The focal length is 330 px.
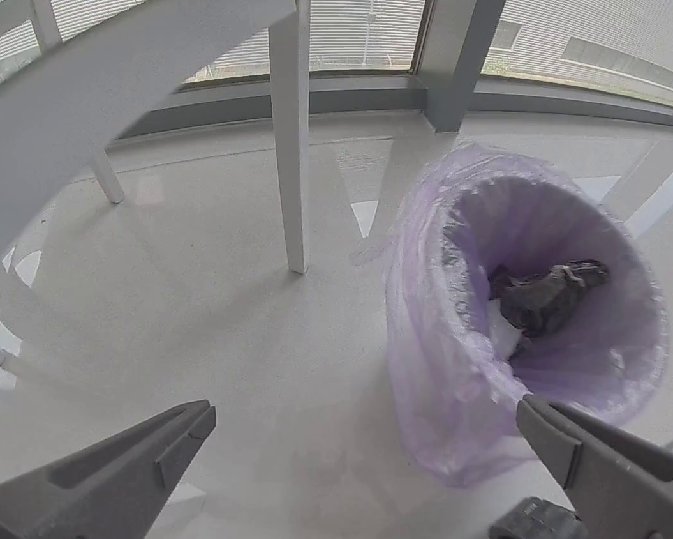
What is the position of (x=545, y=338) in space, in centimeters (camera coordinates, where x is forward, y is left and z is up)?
(28.6, -20.3, -7.1)

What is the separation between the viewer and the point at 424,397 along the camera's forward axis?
0.214 m

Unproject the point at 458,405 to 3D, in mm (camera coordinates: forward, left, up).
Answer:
(188, -74, -85)

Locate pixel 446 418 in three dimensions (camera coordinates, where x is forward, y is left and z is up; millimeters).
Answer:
(202, -71, -99)

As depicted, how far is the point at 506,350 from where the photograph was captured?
0.291 metres

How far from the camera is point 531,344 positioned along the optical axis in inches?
11.58

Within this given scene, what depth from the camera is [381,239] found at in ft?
1.638

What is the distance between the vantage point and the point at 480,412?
17.9 centimetres

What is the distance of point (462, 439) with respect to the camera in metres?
0.197

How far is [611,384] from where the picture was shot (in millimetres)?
199

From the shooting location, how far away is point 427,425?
0.222m

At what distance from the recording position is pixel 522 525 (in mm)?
251
